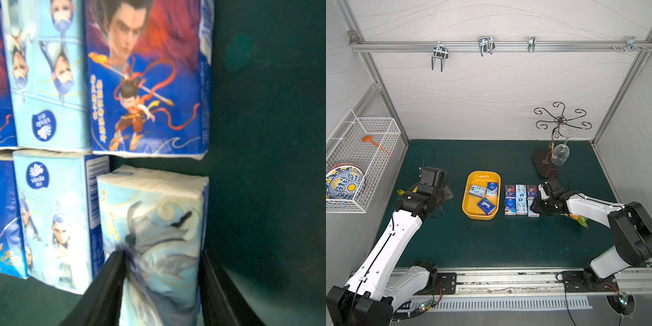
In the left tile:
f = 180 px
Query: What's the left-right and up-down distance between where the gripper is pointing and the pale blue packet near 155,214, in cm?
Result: Right: 0.0 centimeters; up: 3.3 centimeters
